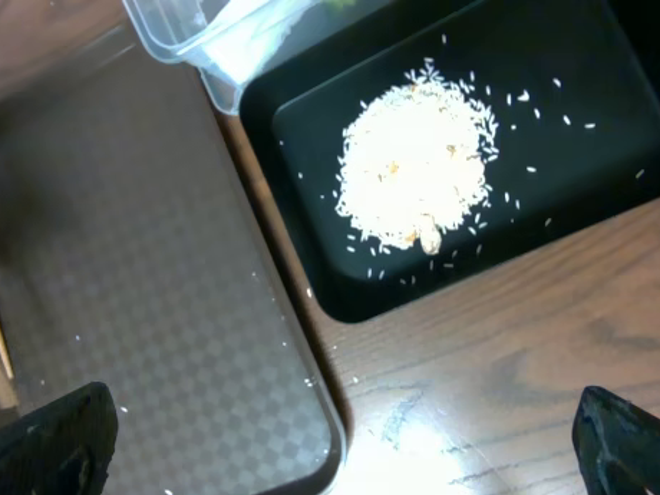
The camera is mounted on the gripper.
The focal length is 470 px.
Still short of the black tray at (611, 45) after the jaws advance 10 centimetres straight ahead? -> Yes.
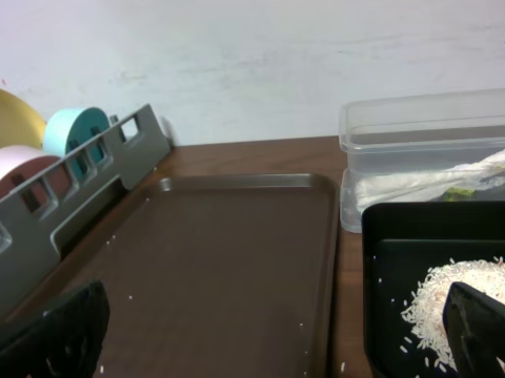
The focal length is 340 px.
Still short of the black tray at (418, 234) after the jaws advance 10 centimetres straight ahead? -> Yes.
